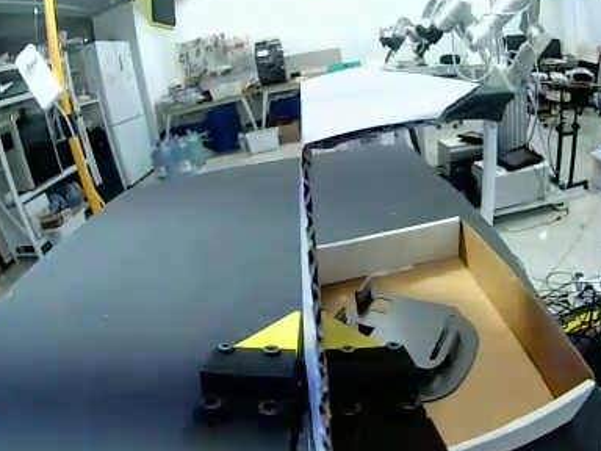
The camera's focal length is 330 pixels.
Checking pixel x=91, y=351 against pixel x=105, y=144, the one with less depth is pixel x=91, y=351.
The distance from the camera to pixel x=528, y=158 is 1.5 meters.
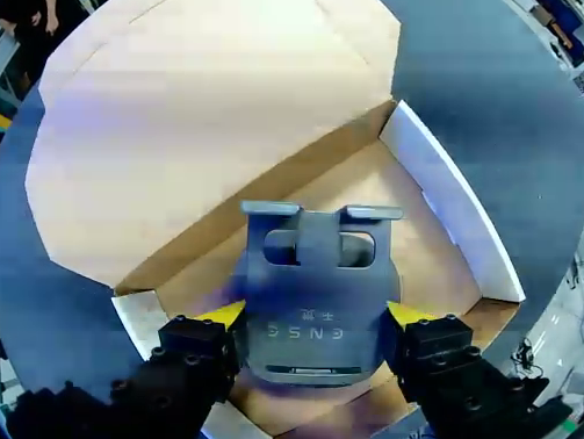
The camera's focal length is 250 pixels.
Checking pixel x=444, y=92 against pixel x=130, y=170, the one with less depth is pixel x=130, y=170.
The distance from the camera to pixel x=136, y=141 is 0.1 meters.
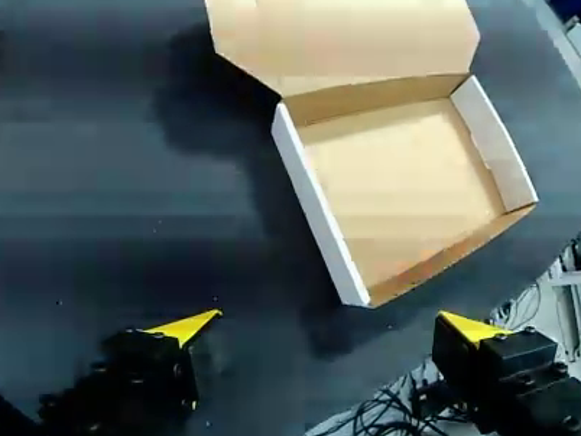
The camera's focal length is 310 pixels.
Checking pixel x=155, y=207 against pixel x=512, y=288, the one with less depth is pixel x=155, y=207.
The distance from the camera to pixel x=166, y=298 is 0.2 meters.
